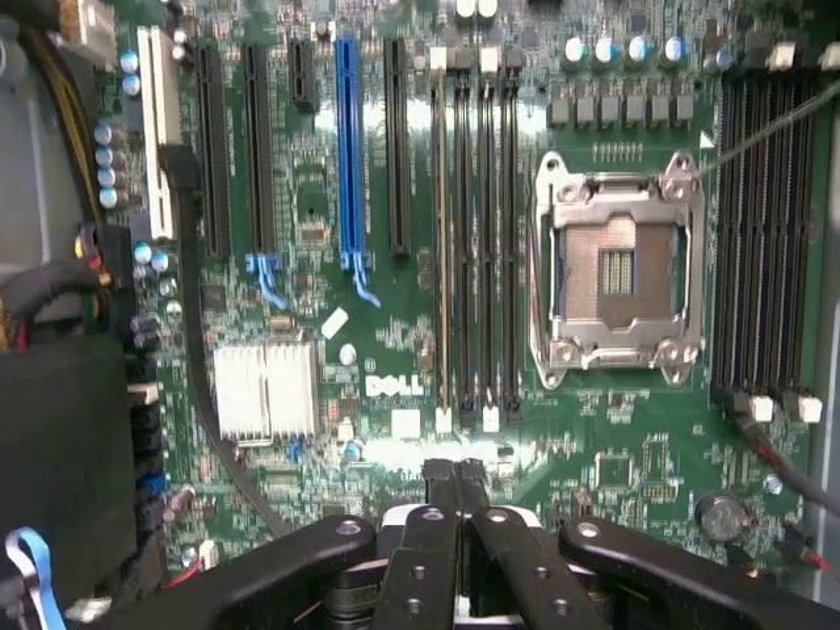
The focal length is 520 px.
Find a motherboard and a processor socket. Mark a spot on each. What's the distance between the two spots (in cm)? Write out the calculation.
Motherboard: pixel (482, 248), depth ≈ 23.2 cm
Processor socket: pixel (617, 246), depth ≈ 22.8 cm
Offset across the image ≈ 6.0 cm
Depth offset = 23.2 - 22.8 = 0.4 cm
Straight-line distance = √(offset across the image² + depth offset²) = √(6.0² + 0.4²) = 6.0 cm
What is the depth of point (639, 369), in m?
0.237
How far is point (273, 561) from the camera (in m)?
0.089
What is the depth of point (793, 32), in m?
0.219
